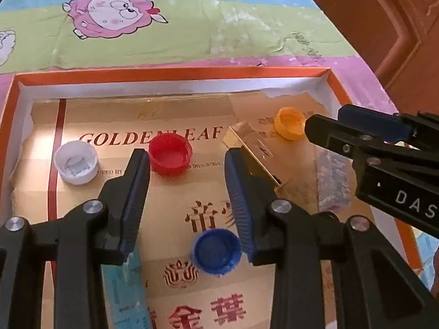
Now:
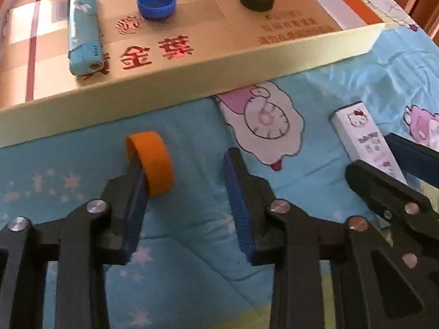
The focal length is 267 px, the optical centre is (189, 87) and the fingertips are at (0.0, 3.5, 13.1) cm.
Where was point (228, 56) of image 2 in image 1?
out of view
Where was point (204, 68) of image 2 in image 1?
out of view
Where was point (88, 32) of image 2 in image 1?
[133, 299]
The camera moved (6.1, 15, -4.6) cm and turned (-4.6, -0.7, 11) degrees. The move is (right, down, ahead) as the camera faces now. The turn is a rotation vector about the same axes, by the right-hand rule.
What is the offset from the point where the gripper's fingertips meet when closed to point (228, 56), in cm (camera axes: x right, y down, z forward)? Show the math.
Match in image 1: out of view, so can't triangulate
Depth by eye: about 13.2 cm
Right of the camera = (x - centre x) * depth / focal length = (228 - 189) * 13.2 / 267 = 1.9 cm
Down from the camera = (y - centre y) * depth / focal length = (56 - 87) * 13.2 / 267 = -1.5 cm
Offset = (right, down, depth) - fingertips = (1.9, -1.5, 13.2) - (0.0, 3.5, 13.1) = (1.9, -5.0, 0.1) cm
Would closing now pinch that exact spot? no
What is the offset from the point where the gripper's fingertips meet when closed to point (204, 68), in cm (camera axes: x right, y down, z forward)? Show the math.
Match in image 1: out of view, so can't triangulate
Depth by eye: about 13.3 cm
Right of the camera = (x - centre x) * depth / focal length = (204 - 189) * 13.3 / 267 = 0.7 cm
Down from the camera = (y - centre y) * depth / focal length = (68 - 87) * 13.3 / 267 = -0.9 cm
Offset = (right, down, depth) - fingertips = (0.7, -0.9, 13.3) - (0.0, 3.5, 13.1) = (0.7, -4.4, 0.2) cm
Would closing now pinch that exact spot? no
